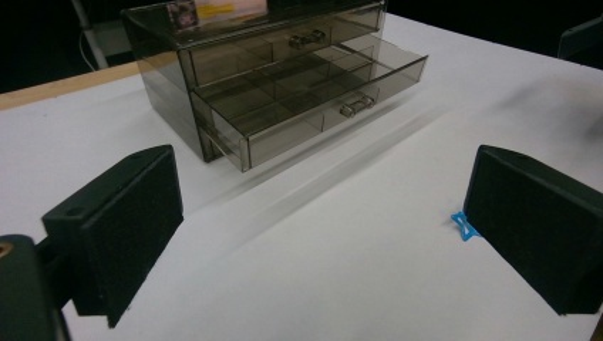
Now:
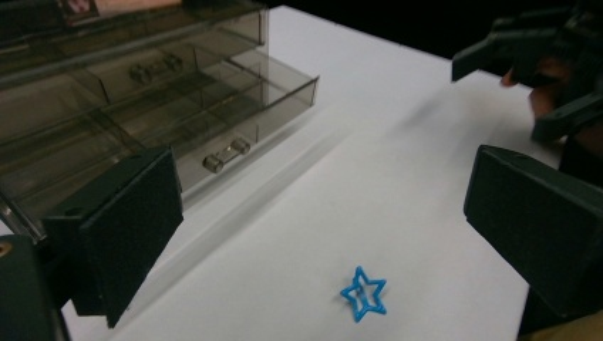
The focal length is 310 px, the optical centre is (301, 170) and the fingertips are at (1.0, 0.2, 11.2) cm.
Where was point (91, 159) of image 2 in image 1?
[252, 106]
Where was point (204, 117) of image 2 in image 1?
[328, 85]
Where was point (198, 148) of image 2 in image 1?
[335, 99]
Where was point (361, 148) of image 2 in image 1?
[461, 121]
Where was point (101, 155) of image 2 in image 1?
[259, 104]
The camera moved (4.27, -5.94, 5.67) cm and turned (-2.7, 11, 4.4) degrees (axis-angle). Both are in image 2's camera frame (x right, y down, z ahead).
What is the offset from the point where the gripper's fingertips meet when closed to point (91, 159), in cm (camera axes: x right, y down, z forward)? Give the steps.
Match in image 1: (252, 106)
Lens distortion: small
Without the rotation = (252, 106) rotated by (2.7, -11, -4.4) degrees = (182, 93)
Parallax in x = 182 - 91 = 91 px
Pixels from centre = 182 - 301 = -119 px
Depth = (focal length * move right - pixels from centre * move ahead) / parallax = (310 * 4.27 - (-119) * 5.67) / 91 = (1323.7 - (-674.73)) / 91 = 1998.43 / 91 = 22.0 cm
Right of the camera ~ -15.1 cm
Down from the camera ~ -0.8 cm
From the fingertips = (right, down, depth) - fingertips = (-15.1, -0.8, 22.0) - (1.0, 0.2, 11.2) = (-16.1, -1.0, 10.8) cm
Would closing now pinch that exact spot? no
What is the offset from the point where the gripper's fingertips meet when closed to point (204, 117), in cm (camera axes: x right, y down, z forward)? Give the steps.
Match in image 1: (328, 85)
Lens distortion: small
Without the rotation = (328, 85) rotated by (2.7, -11, -4.4) degrees = (261, 69)
Parallax in x = 261 - 204 = 57 px
Pixels from centre = 261 - 301 = -40 px
Depth = (focal length * move right - pixels from centre * move ahead) / parallax = (310 * 4.27 - (-40) * 5.67) / 57 = (1323.7 - (-226.8)) / 57 = 1550.5 / 57 = 27.2 cm
Right of the camera = (x - centre x) * depth / focal length = (204 - 301) * 27.2 / 310 = -8.5 cm
Down from the camera = (y - centre y) * depth / focal length = (117 - 170) * 27.2 / 310 = -4.7 cm
From the fingertips = (right, down, depth) - fingertips = (-8.5, -4.7, 27.2) - (1.0, 0.2, 11.2) = (-9.5, -4.9, 16.0) cm
Would closing now pinch that exact spot? no
